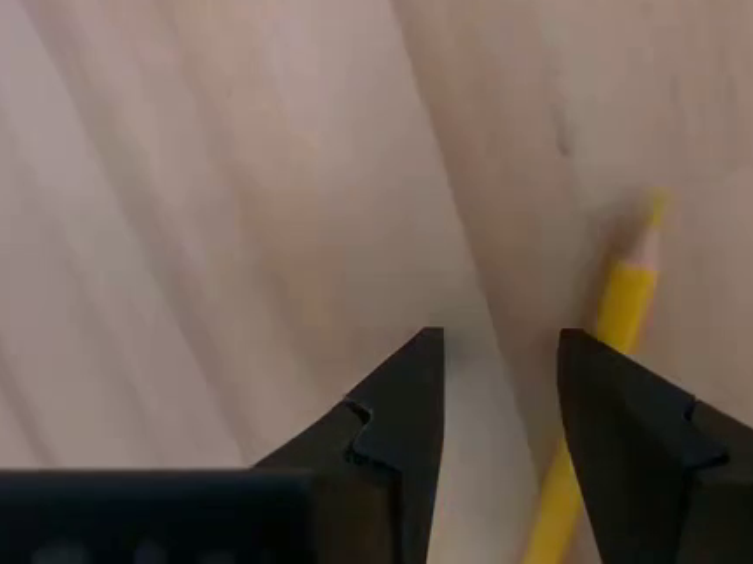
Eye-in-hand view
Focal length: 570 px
Test item: indicate whether the yellow pencil located at (614,329) is located left or right of the gripper.
Answer: Right
Tell me how far into the scene the yellow pencil located at (614,329) sits, measured from the camera.
Answer: Approx. 0.11 metres
